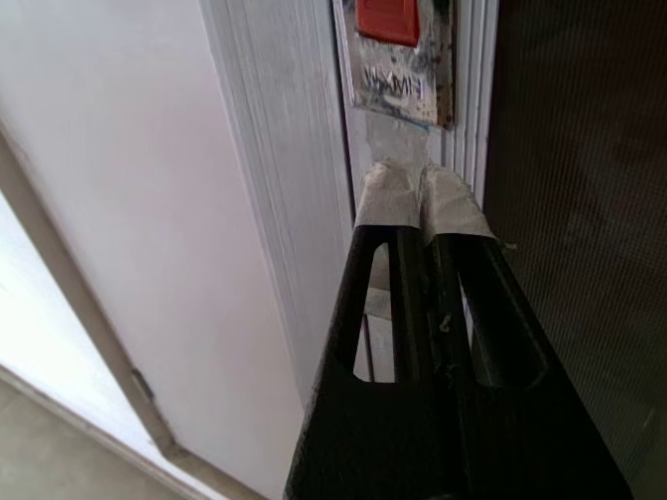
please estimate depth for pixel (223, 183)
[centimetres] 63.7
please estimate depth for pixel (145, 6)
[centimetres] 52.3
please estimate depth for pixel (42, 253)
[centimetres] 98.6
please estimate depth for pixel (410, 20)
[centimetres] 13.1
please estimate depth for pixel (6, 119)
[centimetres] 82.1
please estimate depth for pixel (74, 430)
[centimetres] 167.1
